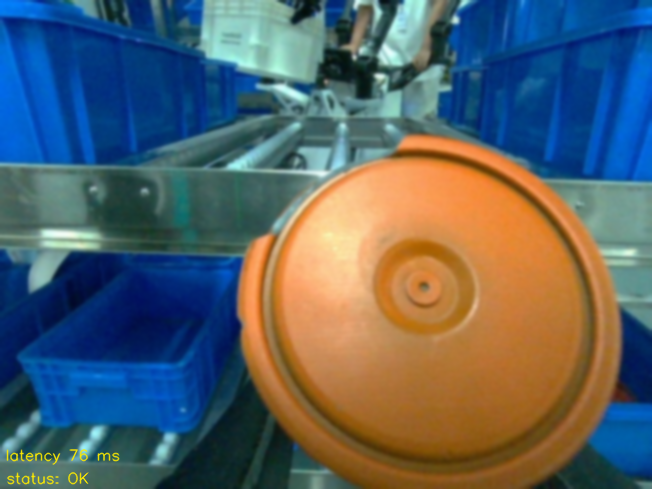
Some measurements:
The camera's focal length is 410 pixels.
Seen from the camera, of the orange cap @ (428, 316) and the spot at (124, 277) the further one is the spot at (124, 277).
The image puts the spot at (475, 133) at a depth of thirty-six inches.
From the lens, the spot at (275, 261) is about three inches away.
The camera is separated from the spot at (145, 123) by twenty-three inches.
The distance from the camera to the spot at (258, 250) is three inches.
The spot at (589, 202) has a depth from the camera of sixteen inches.
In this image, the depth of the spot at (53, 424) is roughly thirty-one inches.
